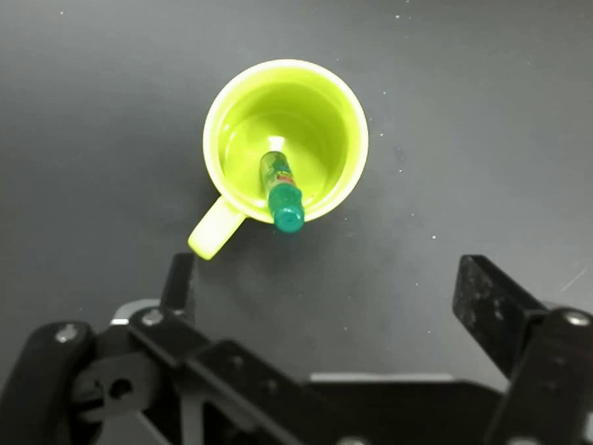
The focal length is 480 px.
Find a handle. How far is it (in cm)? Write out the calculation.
Pixel: (220, 222)
Edges: (202, 219), (227, 239)
Apparent size = √((227 − 202)² + (239 − 219)²) = 32 px
True size ≈ 1.8 cm
Depth = focal length × true size / apparent size = 480 × 1.8 / 32 = 27.0 cm
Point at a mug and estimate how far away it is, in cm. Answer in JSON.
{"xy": [287, 110], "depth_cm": 33.3}
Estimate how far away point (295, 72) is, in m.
0.259
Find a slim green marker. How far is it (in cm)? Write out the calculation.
Pixel: (281, 191)
Edges: (266, 196), (297, 187)
Apparent size = √((297 − 266)² + (196 − 187)²) = 32 px
True size ≈ 1.6 cm
Depth = focal length × true size / apparent size = 480 × 1.6 / 32 = 24.0 cm
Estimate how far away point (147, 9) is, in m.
0.351
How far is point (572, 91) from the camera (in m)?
0.345
